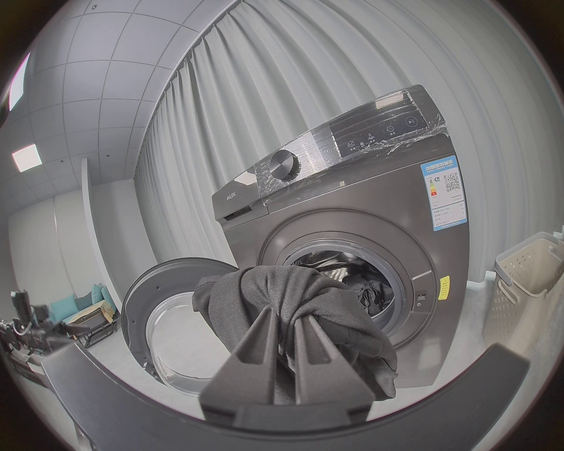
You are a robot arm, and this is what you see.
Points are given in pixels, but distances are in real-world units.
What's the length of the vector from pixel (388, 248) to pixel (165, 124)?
Roughly 249.2 cm.
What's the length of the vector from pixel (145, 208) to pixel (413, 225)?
Roughly 391.2 cm.
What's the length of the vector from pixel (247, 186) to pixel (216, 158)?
Roughly 101.9 cm.
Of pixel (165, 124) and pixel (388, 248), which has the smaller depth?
Pixel (388, 248).
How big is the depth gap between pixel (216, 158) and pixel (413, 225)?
Roughly 94.1 cm.
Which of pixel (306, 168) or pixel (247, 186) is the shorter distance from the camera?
Pixel (306, 168).
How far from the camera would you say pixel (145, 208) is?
Roughly 253.8 cm.
